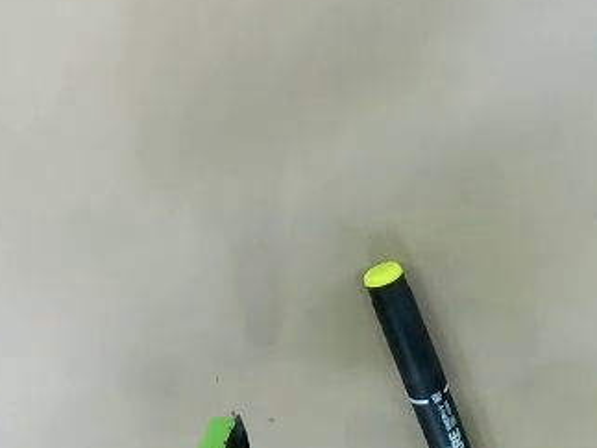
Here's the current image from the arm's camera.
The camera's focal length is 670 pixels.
Estimate the true distance between the surface at x=518, y=49 and the surface at x=220, y=102.
Options: 3.9 centimeters | 6.7 centimeters
6.7 centimeters
Say whether the surface at x=348, y=99 is located less than 10 centimeters from the camera that shot this.
Options: No | Yes
No
Calculate the distance from the surface at x=348, y=99 to the surface at x=108, y=73.
Options: 8.6 centimeters | 12.9 centimeters | 3.8 centimeters | 5.7 centimeters
5.7 centimeters
distance camera the surface at x=518, y=49
Options: 28.1 centimeters | 13.4 centimeters | 6.4 centimeters
13.4 centimeters
What depth would a depth sensor at the camera report for the surface at x=220, y=102?
Options: 15.0 centimeters | 6.5 centimeters | 22.6 centimeters | 9.9 centimeters
15.0 centimeters
I need to know: is the surface at x=379, y=237 over 9 centimeters from the camera?
Options: No | Yes
Yes
Checking: how far is the surface at x=270, y=84 from my camera right now?
Options: 9.0 centimeters | 38.8 centimeters | 14.6 centimeters | 23.8 centimeters
14.6 centimeters
